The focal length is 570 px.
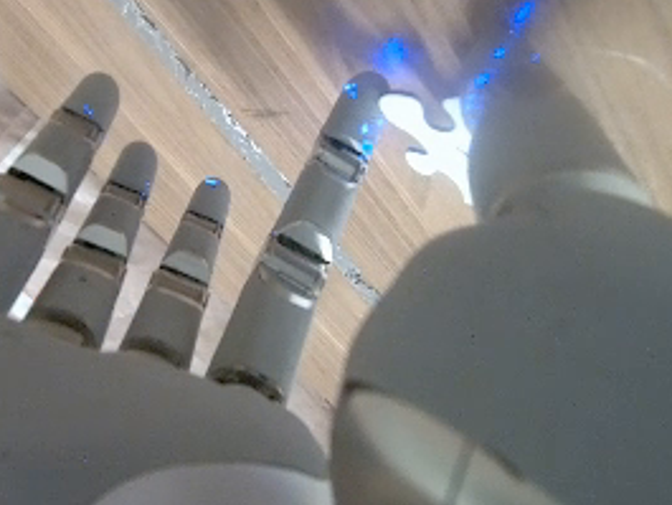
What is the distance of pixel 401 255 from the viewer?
0.862ft

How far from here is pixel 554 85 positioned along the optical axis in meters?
0.14

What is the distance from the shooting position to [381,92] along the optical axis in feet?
0.56

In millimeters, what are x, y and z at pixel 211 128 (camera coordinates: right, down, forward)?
(-60, -55, 261)

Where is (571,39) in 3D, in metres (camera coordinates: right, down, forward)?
(0.049, -0.043, 0.132)

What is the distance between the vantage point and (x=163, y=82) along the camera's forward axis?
0.816 ft

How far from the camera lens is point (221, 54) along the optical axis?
20.6 cm

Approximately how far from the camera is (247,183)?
29.0cm

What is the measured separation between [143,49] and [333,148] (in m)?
0.13

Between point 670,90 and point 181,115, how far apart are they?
0.20 meters

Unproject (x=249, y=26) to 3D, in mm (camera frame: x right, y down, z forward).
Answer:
(-29, -70, 183)

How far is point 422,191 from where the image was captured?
212 millimetres

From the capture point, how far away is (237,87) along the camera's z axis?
0.22 metres

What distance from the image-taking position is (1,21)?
0.30 m

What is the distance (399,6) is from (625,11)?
4.9 cm
